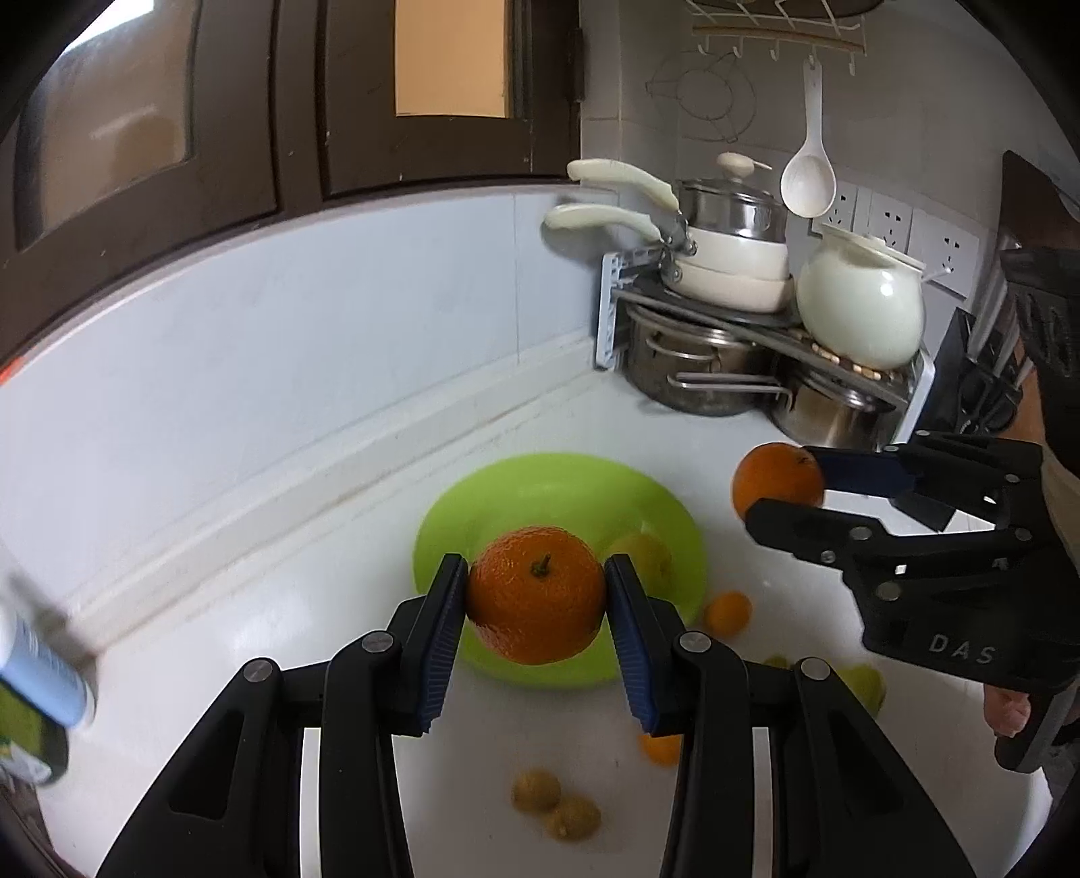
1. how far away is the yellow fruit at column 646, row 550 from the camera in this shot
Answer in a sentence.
The yellow fruit at column 646, row 550 has a depth from the camera of 26 centimeters.
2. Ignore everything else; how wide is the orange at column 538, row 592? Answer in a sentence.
The orange at column 538, row 592 measures 4 centimeters across.
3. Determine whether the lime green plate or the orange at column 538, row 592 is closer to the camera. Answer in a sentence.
Between the lime green plate and the orange at column 538, row 592, the lens is nearest to the orange.
